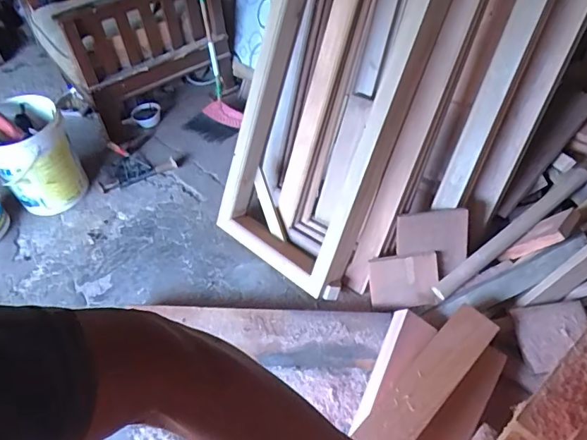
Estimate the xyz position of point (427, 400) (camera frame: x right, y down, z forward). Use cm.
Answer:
(32.2, 43.4, 115.0)

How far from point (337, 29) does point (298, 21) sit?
0.141 metres

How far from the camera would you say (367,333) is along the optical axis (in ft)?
4.528

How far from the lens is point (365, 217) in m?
1.472

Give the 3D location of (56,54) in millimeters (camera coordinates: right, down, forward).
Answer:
(-987, -689, 1958)

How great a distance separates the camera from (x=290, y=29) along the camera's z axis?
152.7 cm

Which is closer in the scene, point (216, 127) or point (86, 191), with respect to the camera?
point (86, 191)

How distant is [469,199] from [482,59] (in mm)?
421

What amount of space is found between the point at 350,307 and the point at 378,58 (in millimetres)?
797

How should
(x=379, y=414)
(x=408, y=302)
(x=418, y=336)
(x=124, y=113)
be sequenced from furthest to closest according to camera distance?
1. (x=124, y=113)
2. (x=408, y=302)
3. (x=418, y=336)
4. (x=379, y=414)

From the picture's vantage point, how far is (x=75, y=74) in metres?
1.830

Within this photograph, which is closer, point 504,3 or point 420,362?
point 420,362

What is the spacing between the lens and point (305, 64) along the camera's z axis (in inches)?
64.51

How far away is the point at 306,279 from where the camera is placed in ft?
5.038

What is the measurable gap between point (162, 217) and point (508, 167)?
1.217 metres

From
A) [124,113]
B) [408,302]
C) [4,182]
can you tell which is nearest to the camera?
[408,302]

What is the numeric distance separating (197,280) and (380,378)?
2.296ft

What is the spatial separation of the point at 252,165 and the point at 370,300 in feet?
1.986

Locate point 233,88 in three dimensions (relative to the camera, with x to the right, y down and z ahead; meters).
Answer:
(-0.294, -0.639, 2.301)

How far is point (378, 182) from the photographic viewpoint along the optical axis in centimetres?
138.5

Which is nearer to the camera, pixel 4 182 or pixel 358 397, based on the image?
pixel 358 397

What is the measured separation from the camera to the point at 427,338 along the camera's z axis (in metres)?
1.259

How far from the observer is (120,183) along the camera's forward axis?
1885 mm
